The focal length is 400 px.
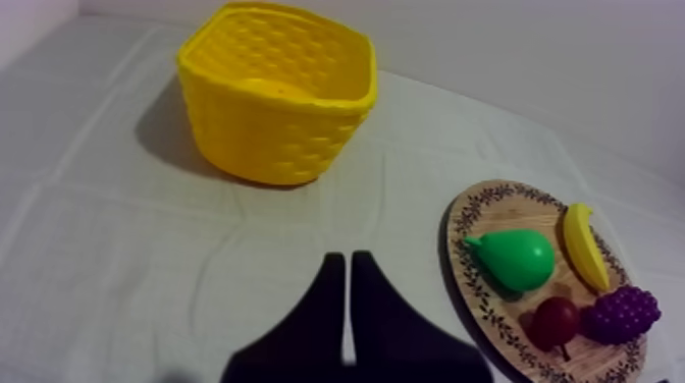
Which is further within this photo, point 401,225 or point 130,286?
point 401,225

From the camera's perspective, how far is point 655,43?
0.643m

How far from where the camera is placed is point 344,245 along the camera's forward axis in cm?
37.6

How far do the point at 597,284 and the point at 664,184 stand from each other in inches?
29.77

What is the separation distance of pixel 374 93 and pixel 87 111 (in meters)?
0.337

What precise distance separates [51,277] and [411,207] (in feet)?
1.228

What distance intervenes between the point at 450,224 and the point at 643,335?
0.315m

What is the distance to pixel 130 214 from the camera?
31.9 centimetres

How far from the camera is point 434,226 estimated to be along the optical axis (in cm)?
43.6

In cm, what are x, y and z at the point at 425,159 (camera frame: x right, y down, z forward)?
(11.4, -4.8, 53.0)

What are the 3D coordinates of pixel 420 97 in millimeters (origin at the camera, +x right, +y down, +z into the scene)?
(137, -170, 666)

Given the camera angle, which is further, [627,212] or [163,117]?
[627,212]

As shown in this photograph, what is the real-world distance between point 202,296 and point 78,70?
397mm

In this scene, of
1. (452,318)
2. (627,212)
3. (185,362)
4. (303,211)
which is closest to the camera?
(185,362)

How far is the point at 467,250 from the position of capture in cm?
40.5

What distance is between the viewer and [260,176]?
0.385 metres

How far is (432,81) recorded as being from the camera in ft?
2.345

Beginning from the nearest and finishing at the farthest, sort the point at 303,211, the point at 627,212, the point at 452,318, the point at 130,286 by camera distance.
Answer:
1. the point at 130,286
2. the point at 452,318
3. the point at 303,211
4. the point at 627,212

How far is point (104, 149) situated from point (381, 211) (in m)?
0.310

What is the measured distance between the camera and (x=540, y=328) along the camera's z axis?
0.335m

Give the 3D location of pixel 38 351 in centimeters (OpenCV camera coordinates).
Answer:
(-21.6, 11.2, 20.2)

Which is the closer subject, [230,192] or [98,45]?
[230,192]

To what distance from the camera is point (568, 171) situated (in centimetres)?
65.8
